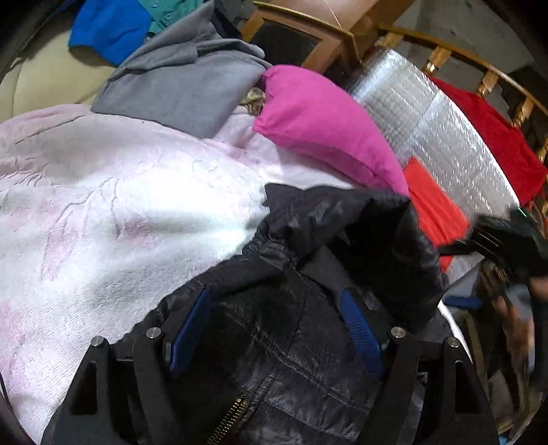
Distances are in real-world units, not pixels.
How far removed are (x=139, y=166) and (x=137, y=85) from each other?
8.13 inches

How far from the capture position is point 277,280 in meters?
0.157

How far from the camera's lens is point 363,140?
312 mm

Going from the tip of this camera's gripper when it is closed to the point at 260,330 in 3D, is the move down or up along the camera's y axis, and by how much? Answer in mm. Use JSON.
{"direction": "down", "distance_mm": 24}

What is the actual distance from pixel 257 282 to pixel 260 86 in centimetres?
42.1

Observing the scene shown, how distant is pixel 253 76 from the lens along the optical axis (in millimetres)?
361

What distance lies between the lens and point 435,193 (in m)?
0.636

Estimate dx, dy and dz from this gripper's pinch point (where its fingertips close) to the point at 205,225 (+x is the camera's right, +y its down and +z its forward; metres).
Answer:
(-0.068, -0.044, 0.072)

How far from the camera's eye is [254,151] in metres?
0.403

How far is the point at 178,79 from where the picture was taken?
28.4cm

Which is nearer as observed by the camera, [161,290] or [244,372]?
[244,372]

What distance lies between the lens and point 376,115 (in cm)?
67.4

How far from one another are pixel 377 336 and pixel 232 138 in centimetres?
43.3

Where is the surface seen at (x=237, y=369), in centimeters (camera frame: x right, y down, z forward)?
(-2.0, 7.5, 9.9)

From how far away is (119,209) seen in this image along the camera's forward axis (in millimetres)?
155

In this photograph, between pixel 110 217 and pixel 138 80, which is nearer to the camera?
pixel 110 217

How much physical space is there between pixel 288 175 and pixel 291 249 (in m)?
0.254

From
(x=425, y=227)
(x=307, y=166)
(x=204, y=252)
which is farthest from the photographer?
(x=425, y=227)

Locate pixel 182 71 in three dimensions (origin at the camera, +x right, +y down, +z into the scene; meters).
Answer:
(-0.178, -0.316, 0.286)

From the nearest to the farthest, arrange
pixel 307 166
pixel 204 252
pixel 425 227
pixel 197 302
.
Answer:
1. pixel 197 302
2. pixel 204 252
3. pixel 307 166
4. pixel 425 227

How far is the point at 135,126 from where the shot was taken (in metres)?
0.251

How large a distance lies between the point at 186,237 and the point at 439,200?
0.871 m

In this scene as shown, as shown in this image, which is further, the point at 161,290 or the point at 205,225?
the point at 205,225

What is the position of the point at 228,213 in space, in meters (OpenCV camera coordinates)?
(-0.052, -0.024, 0.236)

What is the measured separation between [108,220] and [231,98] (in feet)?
1.067

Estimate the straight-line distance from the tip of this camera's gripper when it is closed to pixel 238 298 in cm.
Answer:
2.3

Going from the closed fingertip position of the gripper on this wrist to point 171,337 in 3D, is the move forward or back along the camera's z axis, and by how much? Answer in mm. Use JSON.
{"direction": "back", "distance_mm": 66}
